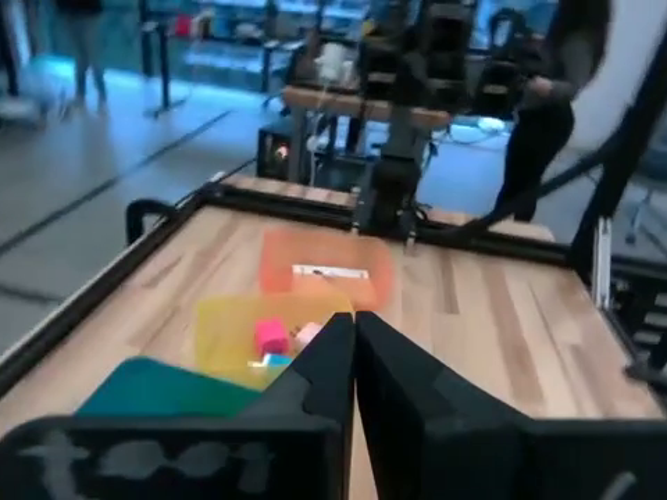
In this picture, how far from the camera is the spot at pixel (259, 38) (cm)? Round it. 424 centimeters
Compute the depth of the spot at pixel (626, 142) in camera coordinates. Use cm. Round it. 74 centimeters
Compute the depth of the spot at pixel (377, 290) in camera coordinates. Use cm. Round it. 68 centimeters
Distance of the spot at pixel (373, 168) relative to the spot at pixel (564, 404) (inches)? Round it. 19 inches
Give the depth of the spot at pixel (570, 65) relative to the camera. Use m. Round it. 1.99 meters
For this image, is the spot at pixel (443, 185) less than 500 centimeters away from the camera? Yep
